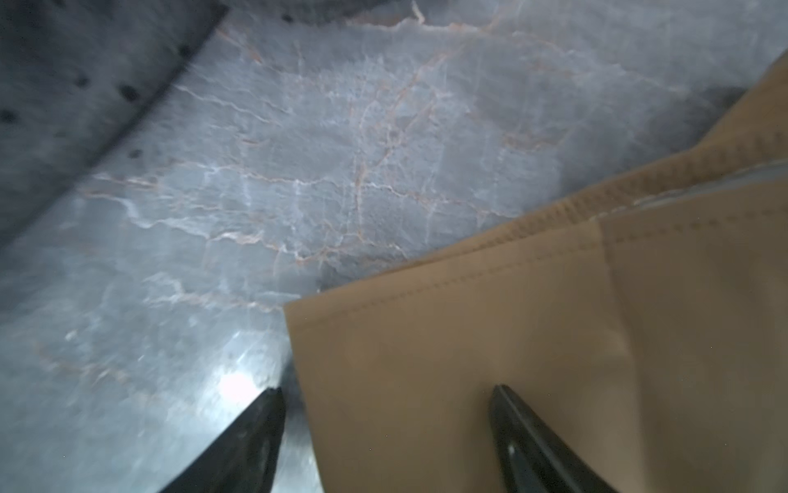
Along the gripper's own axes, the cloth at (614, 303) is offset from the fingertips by 7.9 cm to the right, 2.8 cm up and 1.6 cm forward.
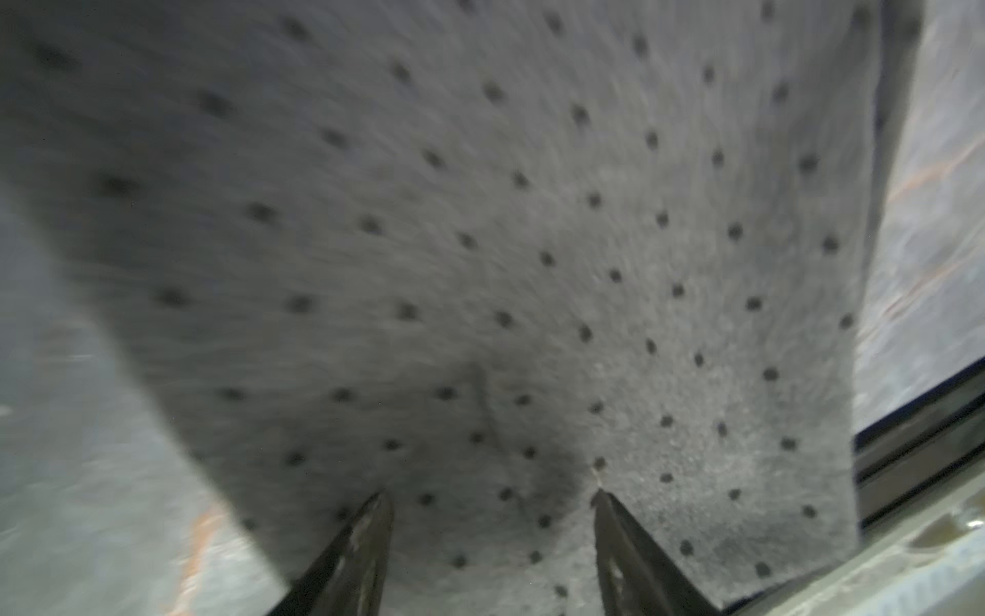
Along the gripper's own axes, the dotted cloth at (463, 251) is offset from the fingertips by 0.7 cm to the left, 5.8 cm up and 3.2 cm forward.
